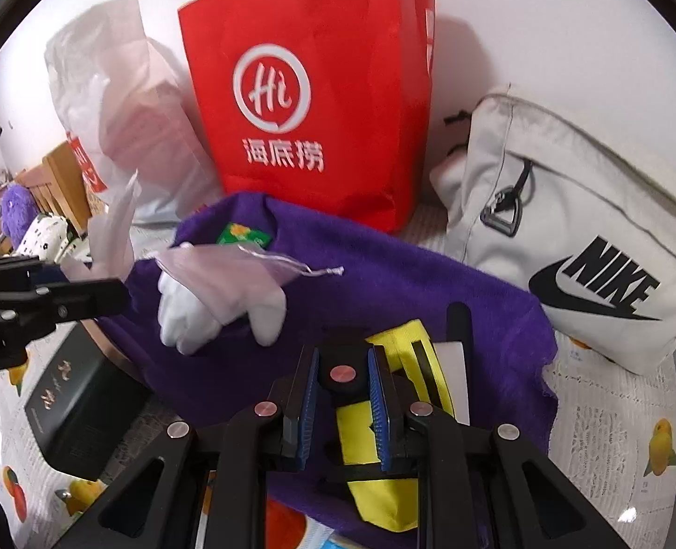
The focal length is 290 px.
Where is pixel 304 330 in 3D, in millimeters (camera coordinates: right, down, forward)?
(-26, 44, 222)

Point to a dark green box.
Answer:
(75,411)

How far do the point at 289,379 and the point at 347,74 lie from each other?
0.20 meters

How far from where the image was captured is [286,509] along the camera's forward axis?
135 millimetres

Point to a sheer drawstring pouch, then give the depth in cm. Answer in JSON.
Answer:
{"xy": [226, 271], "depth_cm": 21.5}

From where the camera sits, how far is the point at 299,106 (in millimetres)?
207

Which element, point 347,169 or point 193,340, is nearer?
point 193,340

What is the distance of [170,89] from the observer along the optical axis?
291 mm

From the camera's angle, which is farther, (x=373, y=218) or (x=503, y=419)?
(x=373, y=218)

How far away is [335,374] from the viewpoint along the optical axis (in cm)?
11.5

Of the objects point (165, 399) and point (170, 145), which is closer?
point (165, 399)

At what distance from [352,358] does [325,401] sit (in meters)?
0.08

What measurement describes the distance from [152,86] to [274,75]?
198 millimetres

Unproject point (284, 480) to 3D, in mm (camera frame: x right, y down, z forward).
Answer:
(-31, 115, 129)

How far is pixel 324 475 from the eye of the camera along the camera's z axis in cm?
14.6

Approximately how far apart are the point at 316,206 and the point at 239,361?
162mm

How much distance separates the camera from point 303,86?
0.19m

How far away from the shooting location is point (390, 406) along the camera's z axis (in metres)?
0.08

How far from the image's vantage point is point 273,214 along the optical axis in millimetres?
296
